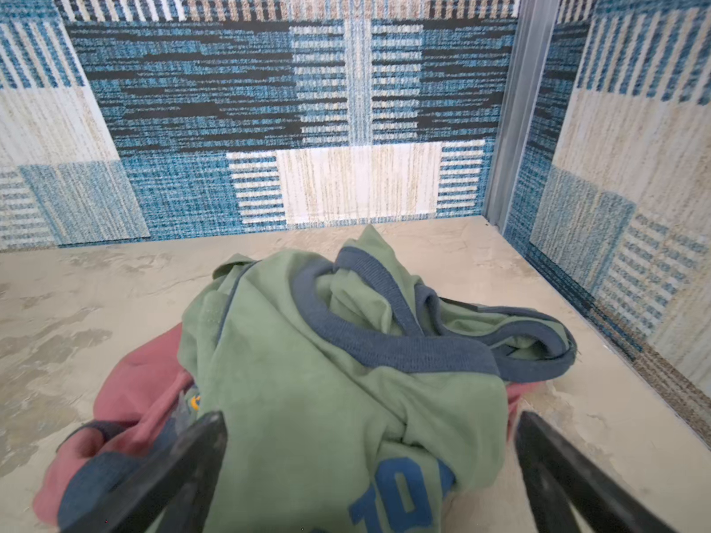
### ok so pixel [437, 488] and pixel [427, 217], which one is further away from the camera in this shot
pixel [427, 217]

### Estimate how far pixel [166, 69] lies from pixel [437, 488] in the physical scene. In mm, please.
495

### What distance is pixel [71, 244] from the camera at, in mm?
485

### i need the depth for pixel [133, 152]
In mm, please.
432

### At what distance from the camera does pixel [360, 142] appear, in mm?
452

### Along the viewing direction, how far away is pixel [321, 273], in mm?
201

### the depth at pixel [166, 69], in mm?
388

